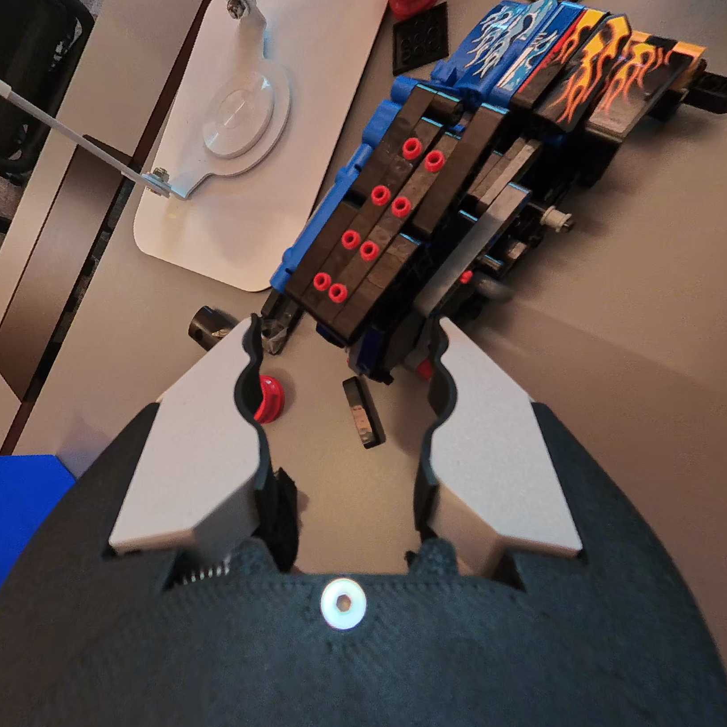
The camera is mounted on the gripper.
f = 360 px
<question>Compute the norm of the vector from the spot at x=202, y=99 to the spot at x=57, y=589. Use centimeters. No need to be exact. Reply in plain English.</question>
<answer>The vector from the spot at x=202, y=99 to the spot at x=57, y=589 has a length of 33 centimeters.</answer>
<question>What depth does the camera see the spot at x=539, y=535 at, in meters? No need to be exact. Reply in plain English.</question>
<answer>From the lens, the spot at x=539, y=535 is about 0.06 meters away.</answer>
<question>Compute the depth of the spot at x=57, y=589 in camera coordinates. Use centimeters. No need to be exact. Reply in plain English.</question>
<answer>Looking through the camera, the spot at x=57, y=589 is about 5 centimeters away.</answer>
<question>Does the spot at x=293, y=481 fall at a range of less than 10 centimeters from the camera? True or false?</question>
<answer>False</answer>
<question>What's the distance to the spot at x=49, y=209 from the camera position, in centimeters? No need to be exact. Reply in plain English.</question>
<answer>Relative to the camera, the spot at x=49, y=209 sits at a depth of 35 centimeters.</answer>
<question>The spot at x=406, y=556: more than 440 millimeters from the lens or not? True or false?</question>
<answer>False</answer>
